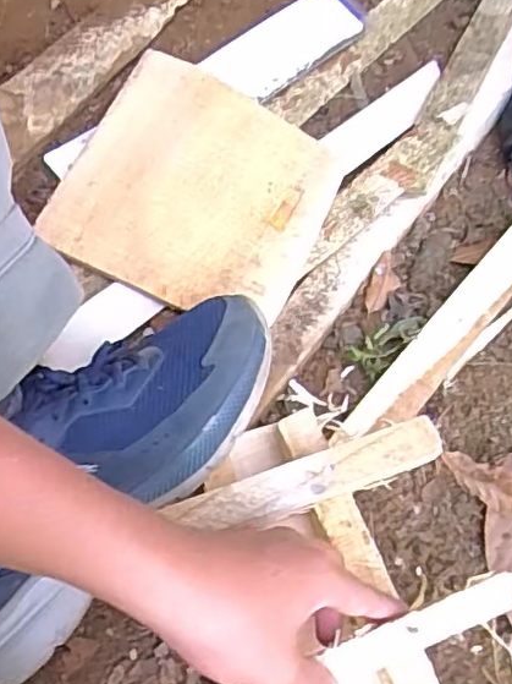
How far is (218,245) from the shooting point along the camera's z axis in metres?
0.537

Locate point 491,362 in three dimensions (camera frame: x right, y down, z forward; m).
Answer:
(0.190, 0.016, 0.559)

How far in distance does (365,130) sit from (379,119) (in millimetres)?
19

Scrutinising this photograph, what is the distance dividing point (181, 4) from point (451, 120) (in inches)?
10.37

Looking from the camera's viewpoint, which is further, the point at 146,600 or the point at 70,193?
the point at 70,193

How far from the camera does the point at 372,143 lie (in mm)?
601

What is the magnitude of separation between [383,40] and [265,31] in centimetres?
12.2

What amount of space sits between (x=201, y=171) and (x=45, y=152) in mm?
123

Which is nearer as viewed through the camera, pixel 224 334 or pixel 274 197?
pixel 224 334

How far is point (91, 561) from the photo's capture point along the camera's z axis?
289 mm

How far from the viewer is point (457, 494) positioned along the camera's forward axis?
517 millimetres

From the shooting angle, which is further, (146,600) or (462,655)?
(462,655)

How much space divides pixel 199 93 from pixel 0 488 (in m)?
0.397

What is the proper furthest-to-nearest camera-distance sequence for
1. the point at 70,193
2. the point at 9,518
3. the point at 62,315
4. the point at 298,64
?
the point at 298,64
the point at 70,193
the point at 62,315
the point at 9,518

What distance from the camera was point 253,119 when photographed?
0.569m

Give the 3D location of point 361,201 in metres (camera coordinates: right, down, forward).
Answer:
(0.087, -0.117, 0.573)

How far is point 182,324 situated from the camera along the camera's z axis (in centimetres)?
47.0

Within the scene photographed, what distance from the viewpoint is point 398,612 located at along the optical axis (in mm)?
400

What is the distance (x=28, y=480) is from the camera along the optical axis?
0.909 feet

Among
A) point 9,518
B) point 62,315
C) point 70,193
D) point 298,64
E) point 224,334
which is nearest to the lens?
point 9,518

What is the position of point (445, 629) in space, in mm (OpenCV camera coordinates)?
(108, 164, 403)

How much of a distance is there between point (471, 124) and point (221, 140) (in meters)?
0.221

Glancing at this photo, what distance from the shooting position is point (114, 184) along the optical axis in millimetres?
532
